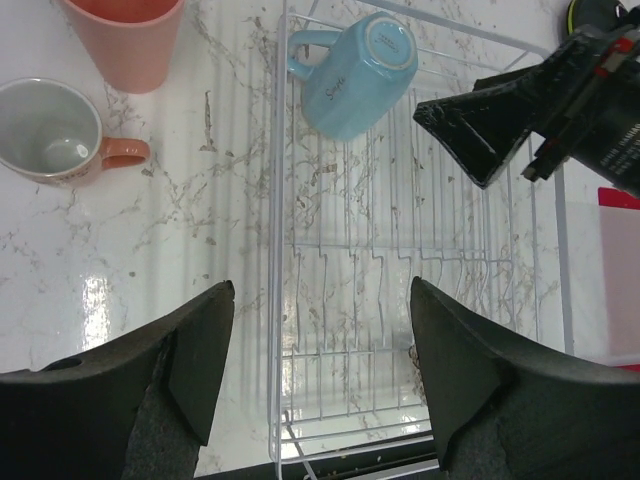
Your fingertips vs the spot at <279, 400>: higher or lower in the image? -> higher
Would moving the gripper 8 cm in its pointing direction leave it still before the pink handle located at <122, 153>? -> yes
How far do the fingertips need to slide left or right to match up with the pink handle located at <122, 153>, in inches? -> 5.9 left
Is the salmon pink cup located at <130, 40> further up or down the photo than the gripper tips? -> up
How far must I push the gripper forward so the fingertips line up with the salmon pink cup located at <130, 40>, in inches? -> 7.5
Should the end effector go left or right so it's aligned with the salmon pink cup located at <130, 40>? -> left
